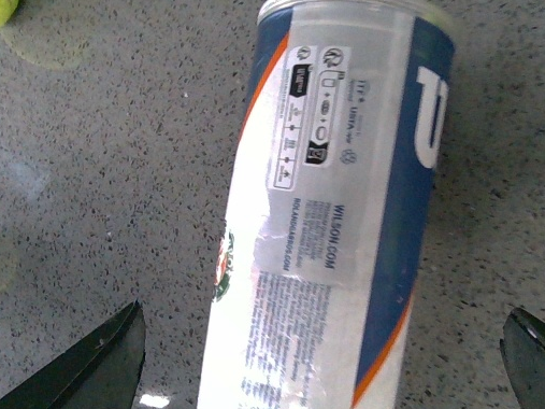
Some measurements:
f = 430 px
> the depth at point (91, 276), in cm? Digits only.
25.5
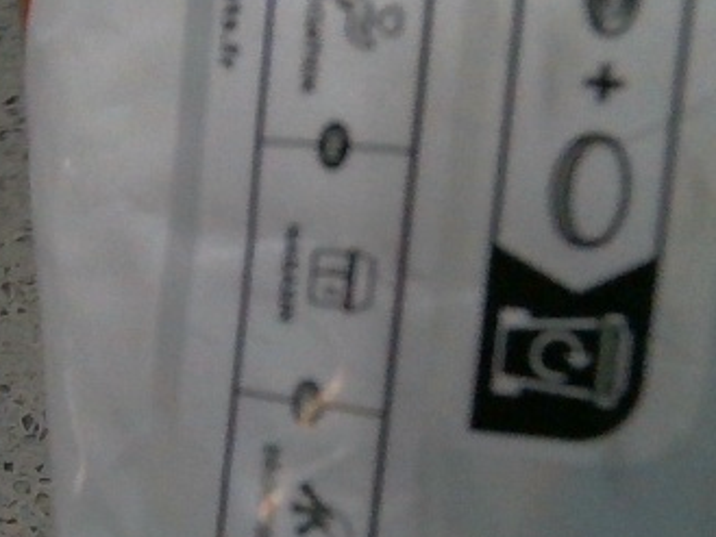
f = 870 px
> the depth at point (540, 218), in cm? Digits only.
5.1
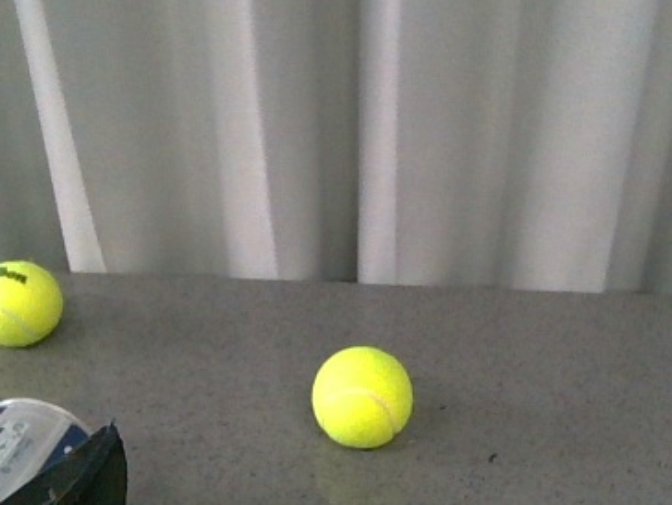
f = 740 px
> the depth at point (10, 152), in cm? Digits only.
69.7
